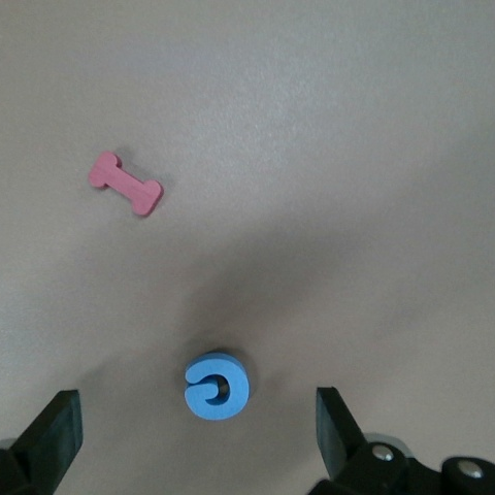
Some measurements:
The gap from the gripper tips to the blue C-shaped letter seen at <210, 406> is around 3.3 cm.
